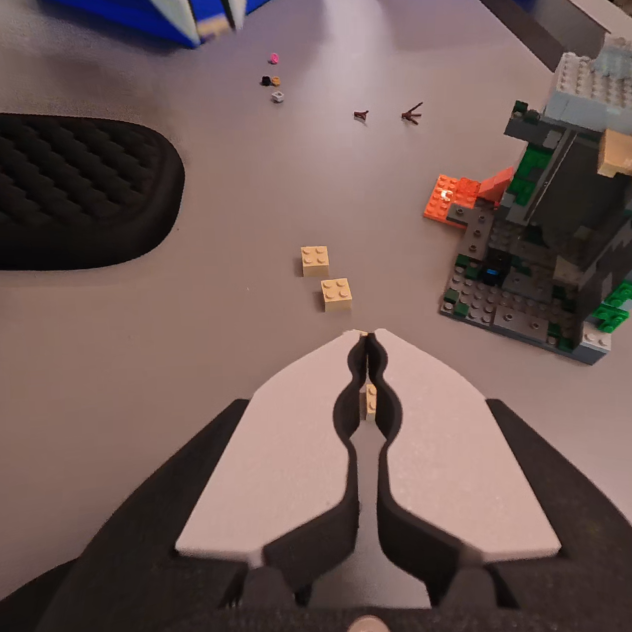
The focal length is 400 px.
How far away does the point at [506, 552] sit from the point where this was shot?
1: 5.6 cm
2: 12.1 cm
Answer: 1
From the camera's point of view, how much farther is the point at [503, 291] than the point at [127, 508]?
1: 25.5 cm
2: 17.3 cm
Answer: 2
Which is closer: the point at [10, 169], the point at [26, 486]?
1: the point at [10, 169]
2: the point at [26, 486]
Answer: 2
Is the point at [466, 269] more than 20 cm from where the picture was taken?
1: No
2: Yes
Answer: 2
